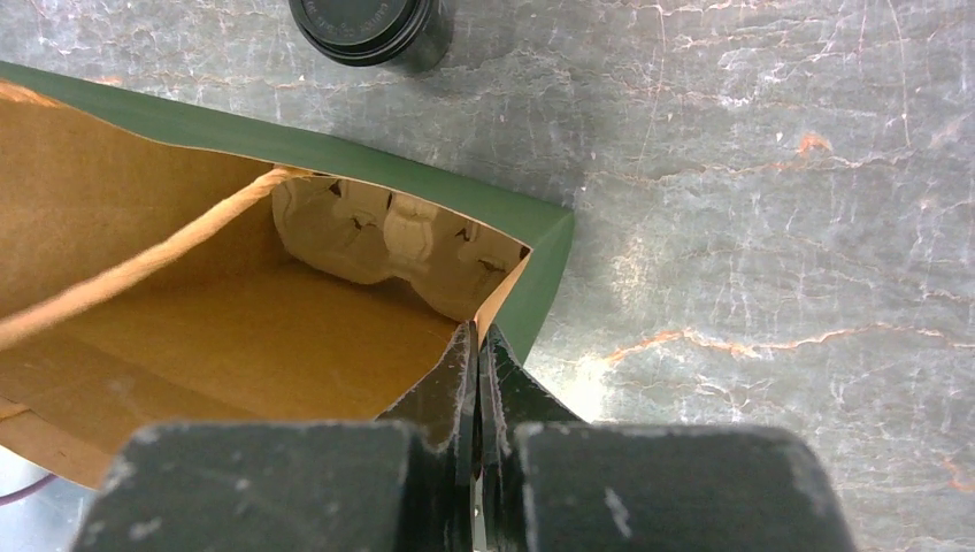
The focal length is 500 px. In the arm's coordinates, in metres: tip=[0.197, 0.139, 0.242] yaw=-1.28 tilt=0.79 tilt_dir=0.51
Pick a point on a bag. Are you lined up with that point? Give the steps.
Bag: pixel (292, 322)
Where the gripper would land if it went straight down: (549, 264)
Error right in the image ≈ -0.131 m
Error up in the image ≈ -0.024 m
Image right, in the arm's axes = (cos(yaw), sin(yaw)) = (cos(-1.28), sin(-1.28)) = (0.287, -0.958)
Image up, in the arm's axes = (-sin(yaw), cos(yaw)) = (0.958, 0.287)
Move = error right × image right + error up × image up = -0.131 × (0.287, -0.958) + (-0.024) × (0.958, 0.287) = (-0.061, 0.119) m
New position = tip + move = (0.197, 0.139) + (-0.061, 0.119) = (0.136, 0.258) m
Distance to move = √((-0.061)² + 0.119²) = 0.134 m
Lined up (within 0.02 m)? 0.134 ≥ 0.02, so no
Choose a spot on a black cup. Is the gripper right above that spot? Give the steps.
Black cup: pixel (391, 33)
Where the gripper would land if it went straight down: (549, 264)
Error right in the image ≈ -0.082 m
Error up in the image ≈ 0.138 m
Image right, in the arm's axes = (cos(yaw), sin(yaw)) = (cos(-1.28), sin(-1.28)) = (0.287, -0.958)
Image up, in the arm's axes = (-sin(yaw), cos(yaw)) = (0.958, 0.287)
Move = error right × image right + error up × image up = -0.082 × (0.287, -0.958) + 0.138 × (0.958, 0.287) = (0.109, 0.118) m
New position = tip + move = (0.197, 0.139) + (0.109, 0.118) = (0.306, 0.257) m
Distance to move = √(0.109² + 0.118²) = 0.161 m
Lined up (within 0.02 m)? 0.161 ≥ 0.02, so no
